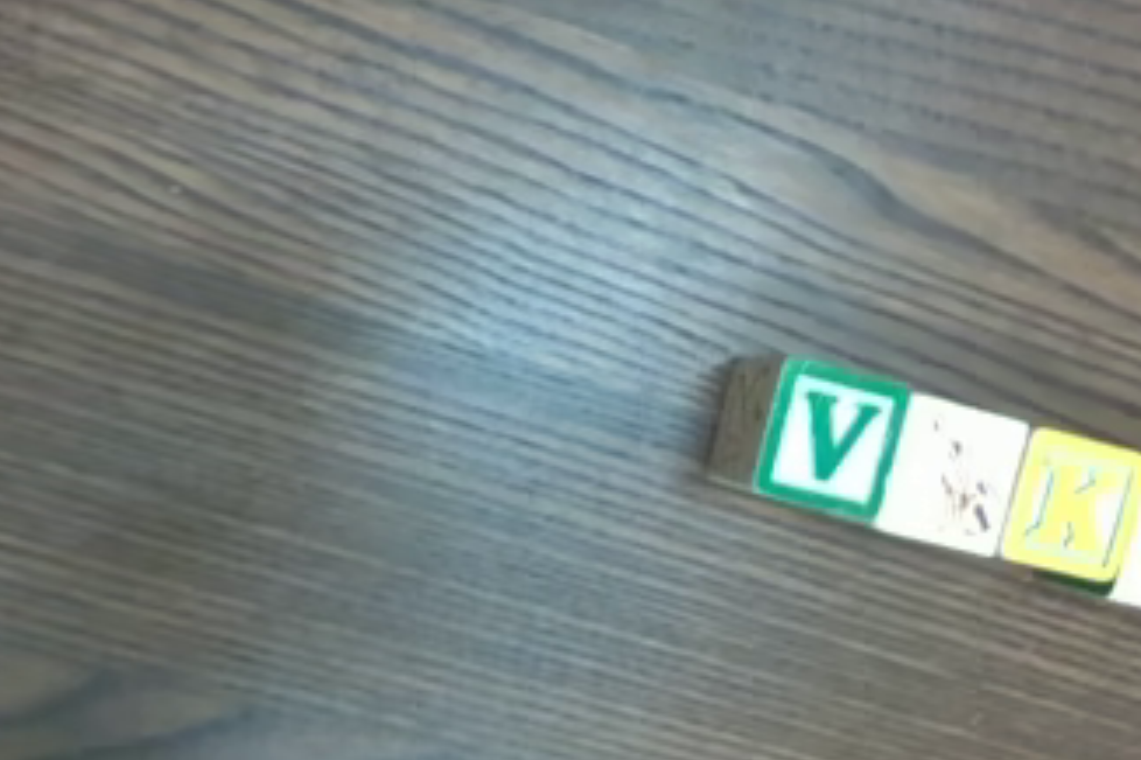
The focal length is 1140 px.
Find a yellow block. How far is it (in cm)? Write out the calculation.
Location: (1083, 478)
Opposite edges: (1059, 573), (1092, 444)
Size in pixels = √((1092 - 1059)² + (573 - 444)²) = 133 px
Actual size ≈ 2.9 cm
Distance from the camera = focal length · actual size / size in pixels = 1140 · 2.9 / 133 = 24.9 cm
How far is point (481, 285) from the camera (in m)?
0.252
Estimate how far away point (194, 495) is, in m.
0.248
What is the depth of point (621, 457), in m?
0.263
